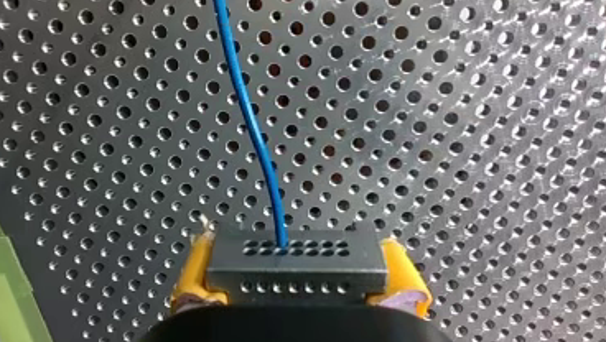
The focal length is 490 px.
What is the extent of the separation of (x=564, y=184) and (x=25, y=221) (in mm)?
366

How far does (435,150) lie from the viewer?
32.7 cm

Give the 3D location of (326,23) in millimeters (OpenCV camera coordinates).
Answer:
(14, -90, 305)

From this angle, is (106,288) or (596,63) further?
(106,288)

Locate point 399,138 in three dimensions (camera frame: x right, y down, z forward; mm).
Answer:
(63, -21, 324)

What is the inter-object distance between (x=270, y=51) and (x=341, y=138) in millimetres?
71

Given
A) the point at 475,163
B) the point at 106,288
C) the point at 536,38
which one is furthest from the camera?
the point at 106,288

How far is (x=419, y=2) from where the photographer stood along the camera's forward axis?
299mm

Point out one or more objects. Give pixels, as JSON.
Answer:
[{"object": "connector", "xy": [295, 260]}]

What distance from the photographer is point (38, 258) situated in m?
0.348

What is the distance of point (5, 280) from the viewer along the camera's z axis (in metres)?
0.353

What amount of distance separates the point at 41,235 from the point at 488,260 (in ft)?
1.028

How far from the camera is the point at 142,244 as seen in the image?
34.5cm

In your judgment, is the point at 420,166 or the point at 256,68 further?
the point at 420,166

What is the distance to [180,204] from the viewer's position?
13.38 inches

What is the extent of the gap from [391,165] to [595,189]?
5.38 inches

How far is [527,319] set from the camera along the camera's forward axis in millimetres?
368

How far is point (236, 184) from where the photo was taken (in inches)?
13.08
